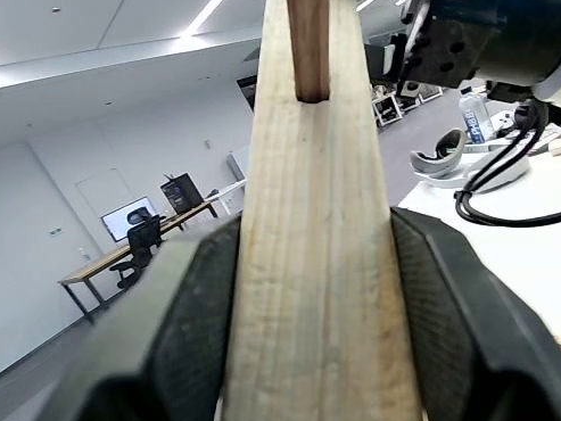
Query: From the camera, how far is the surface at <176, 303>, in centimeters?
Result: 6.0
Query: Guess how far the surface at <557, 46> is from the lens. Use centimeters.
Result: 18.3
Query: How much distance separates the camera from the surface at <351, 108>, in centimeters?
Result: 10.8
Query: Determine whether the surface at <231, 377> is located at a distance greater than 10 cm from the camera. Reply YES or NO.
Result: NO
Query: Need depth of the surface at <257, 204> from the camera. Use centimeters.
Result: 9.4
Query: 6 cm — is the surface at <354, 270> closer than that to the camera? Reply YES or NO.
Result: NO
